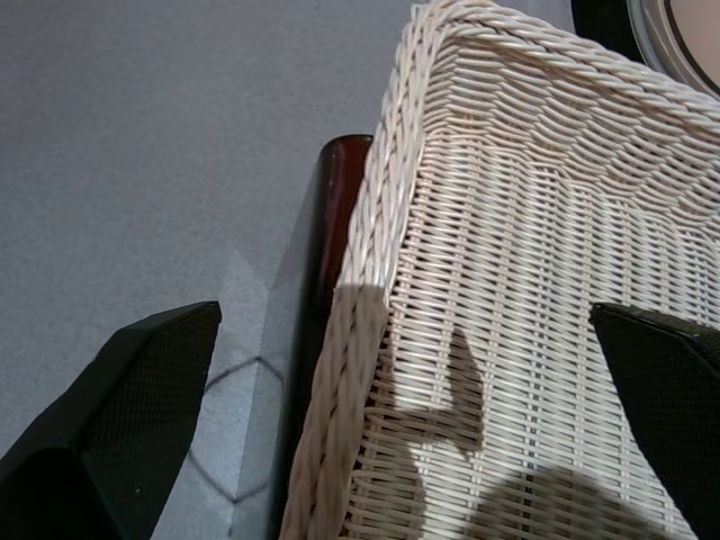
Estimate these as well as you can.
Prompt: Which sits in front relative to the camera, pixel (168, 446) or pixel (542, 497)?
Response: Pixel (168, 446)

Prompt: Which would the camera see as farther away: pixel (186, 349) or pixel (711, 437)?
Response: Pixel (186, 349)

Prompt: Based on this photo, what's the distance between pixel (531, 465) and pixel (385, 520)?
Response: Around 6.9 centimeters

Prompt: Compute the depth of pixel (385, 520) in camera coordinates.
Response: Around 17.1 centimeters

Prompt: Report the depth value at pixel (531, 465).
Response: Around 19.1 centimeters

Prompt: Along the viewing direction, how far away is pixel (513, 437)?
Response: Around 19.3 centimeters

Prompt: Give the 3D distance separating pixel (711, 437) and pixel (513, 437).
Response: Around 12.9 centimeters

